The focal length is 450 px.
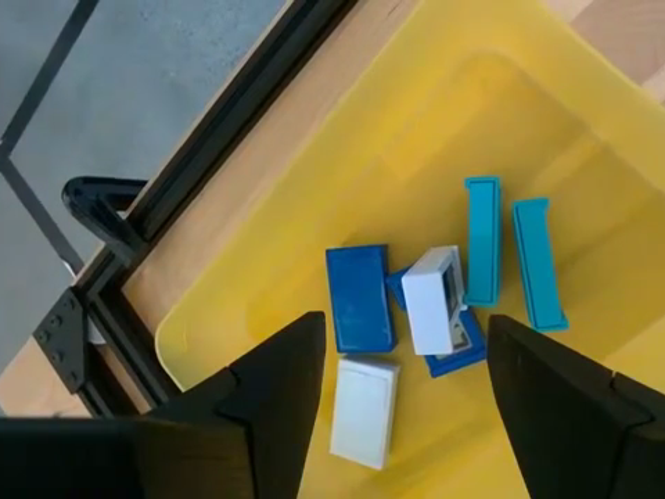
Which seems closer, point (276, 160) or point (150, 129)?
point (276, 160)

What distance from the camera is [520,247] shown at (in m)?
0.203

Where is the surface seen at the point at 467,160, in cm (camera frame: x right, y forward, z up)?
(7.5, 24.5, 5.0)

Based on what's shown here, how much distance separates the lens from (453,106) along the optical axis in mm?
246

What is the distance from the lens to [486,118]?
23.9 centimetres

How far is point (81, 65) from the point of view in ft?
5.019

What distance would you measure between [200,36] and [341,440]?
4.419 feet

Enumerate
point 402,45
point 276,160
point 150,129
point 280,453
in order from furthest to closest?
point 150,129
point 276,160
point 402,45
point 280,453

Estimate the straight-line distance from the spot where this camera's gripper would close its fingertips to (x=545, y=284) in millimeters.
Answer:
122

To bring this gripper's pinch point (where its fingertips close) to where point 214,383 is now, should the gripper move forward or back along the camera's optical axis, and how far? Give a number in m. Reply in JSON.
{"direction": "back", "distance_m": 0.038}

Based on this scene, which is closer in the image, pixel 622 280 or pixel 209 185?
pixel 622 280

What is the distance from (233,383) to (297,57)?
246 mm

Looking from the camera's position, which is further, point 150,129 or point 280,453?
point 150,129

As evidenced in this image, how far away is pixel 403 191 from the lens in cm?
26.1

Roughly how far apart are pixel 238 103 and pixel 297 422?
24.1 centimetres

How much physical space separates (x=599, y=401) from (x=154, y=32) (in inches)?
63.17

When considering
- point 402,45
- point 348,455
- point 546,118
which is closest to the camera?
point 402,45

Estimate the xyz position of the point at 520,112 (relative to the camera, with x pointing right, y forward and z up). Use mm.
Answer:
(100, 232, 73)

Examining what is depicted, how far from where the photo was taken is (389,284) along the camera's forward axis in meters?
0.254

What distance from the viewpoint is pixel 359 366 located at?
0.858 feet

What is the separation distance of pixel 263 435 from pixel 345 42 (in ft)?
0.837

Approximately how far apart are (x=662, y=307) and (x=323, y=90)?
222mm

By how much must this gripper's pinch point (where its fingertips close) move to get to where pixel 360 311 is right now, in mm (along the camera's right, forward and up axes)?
(-1, 149, -15)

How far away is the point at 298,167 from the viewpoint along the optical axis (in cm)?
22.3

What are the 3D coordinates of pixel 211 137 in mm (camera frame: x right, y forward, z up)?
(-77, 292, 71)

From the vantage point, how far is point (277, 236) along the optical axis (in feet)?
0.937

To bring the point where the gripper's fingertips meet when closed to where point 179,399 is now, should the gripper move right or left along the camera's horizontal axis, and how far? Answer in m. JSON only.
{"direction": "left", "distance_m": 0.040}
